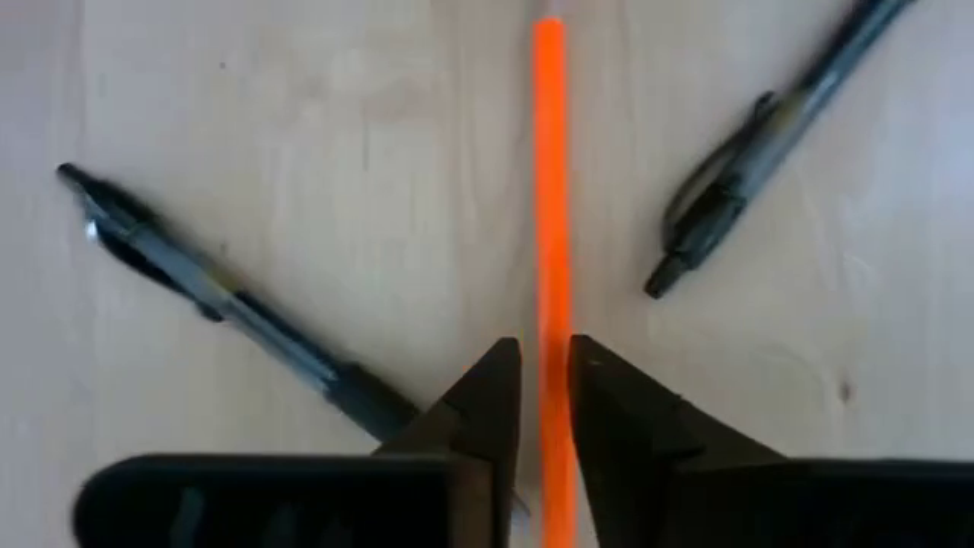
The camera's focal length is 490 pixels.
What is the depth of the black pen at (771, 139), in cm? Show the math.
Actual size ≈ 1.2 cm
Edge pixels: (747, 120), (788, 152)
Size in the image = √((788 − 747)² + (152 − 120)²) = 52 px
Depth = focal length × actual size ÷ size in the image = 490 × 1.2 ÷ 52 = 11.3 cm
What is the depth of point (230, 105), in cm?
12.7
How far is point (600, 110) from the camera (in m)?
0.12
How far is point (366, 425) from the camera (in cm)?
11.4
